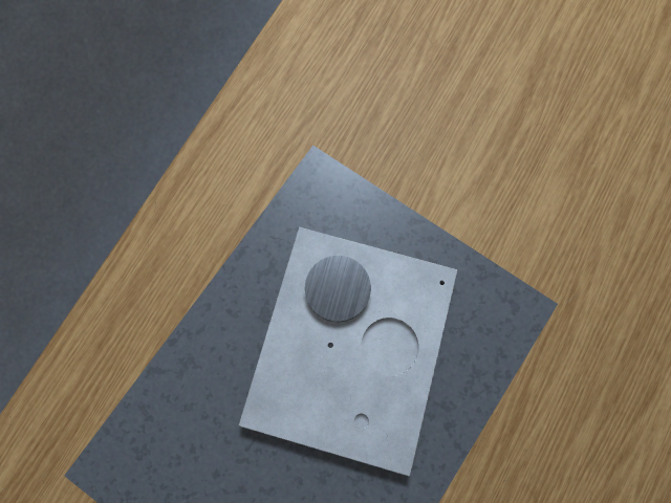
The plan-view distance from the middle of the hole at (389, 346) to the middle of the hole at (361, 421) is 62 mm.
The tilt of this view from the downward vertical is 13 deg.
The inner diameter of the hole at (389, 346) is 46 mm.
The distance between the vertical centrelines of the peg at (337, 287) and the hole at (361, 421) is 105 mm.
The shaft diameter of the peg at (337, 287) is 53 mm.
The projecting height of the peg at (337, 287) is 8 mm.
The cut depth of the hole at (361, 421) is 4 mm.
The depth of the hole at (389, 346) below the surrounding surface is 5 mm.
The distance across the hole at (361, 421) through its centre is 12 mm.
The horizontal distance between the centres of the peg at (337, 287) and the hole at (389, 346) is 62 mm.
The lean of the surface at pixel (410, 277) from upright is 90 deg.
